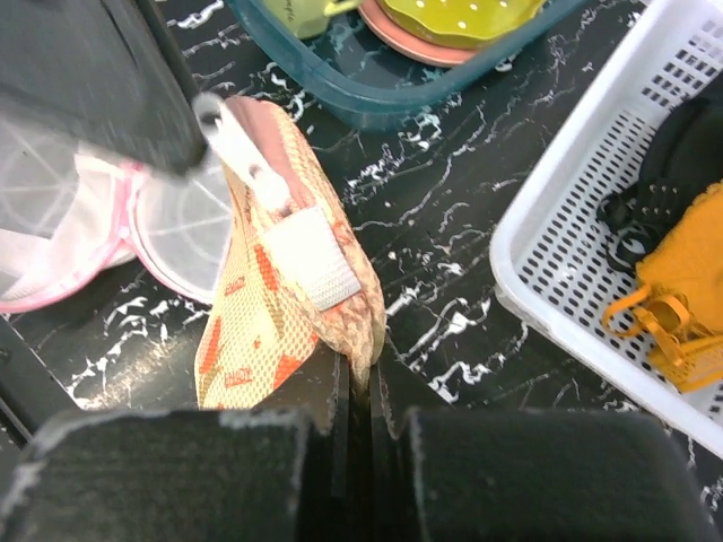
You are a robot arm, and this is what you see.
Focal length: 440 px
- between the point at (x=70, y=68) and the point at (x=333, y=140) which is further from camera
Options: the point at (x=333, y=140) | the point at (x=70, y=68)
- the point at (x=333, y=140)
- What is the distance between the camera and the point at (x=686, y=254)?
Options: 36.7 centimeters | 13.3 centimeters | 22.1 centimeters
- 36.7 centimeters
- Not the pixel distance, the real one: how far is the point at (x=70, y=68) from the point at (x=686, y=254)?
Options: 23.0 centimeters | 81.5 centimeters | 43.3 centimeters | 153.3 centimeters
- 43.3 centimeters
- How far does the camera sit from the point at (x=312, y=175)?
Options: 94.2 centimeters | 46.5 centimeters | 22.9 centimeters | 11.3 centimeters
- 11.3 centimeters
